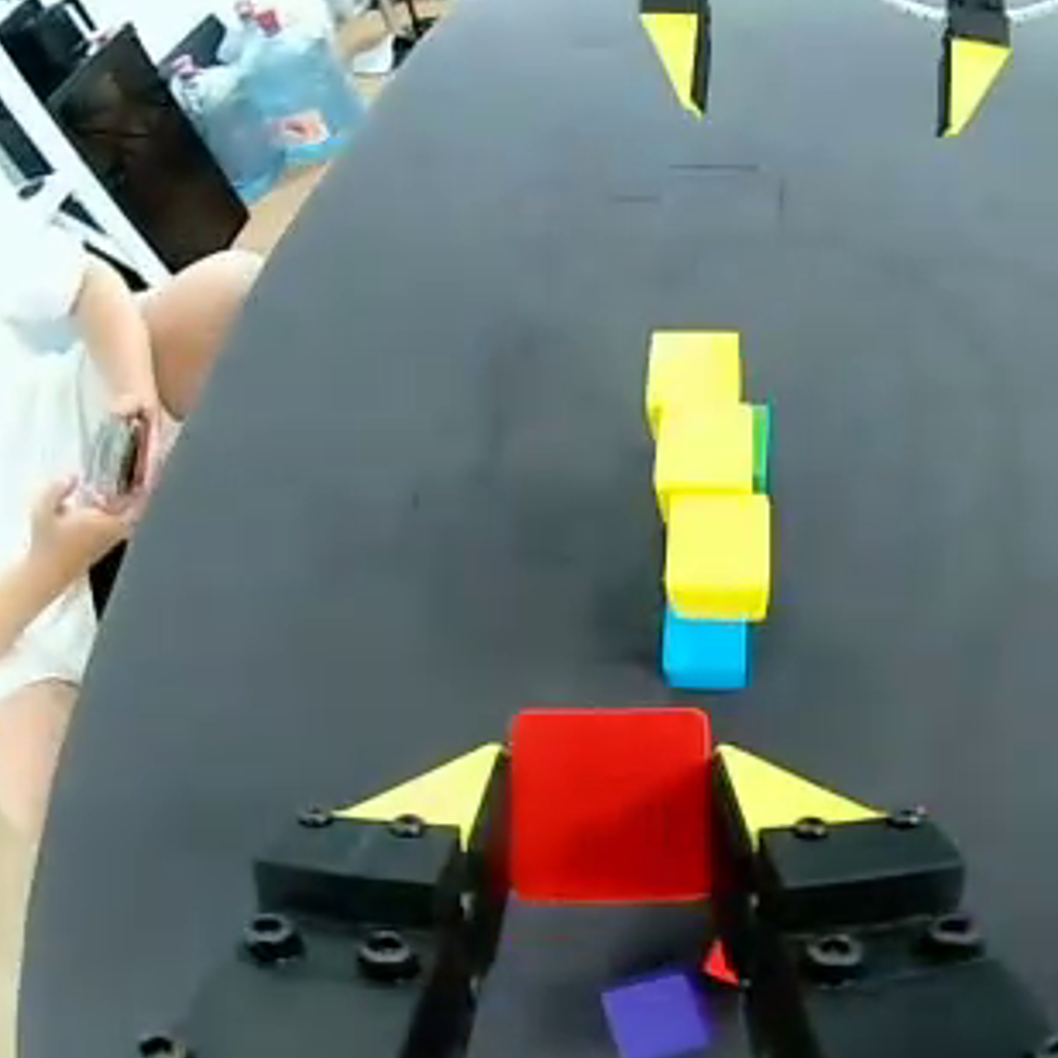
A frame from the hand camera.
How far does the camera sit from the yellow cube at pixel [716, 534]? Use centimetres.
21.3cm
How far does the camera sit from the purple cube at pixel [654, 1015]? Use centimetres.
19.6cm
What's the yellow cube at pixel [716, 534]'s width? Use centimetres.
2.9cm
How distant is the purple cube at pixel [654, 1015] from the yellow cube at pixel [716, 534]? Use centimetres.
16.6cm
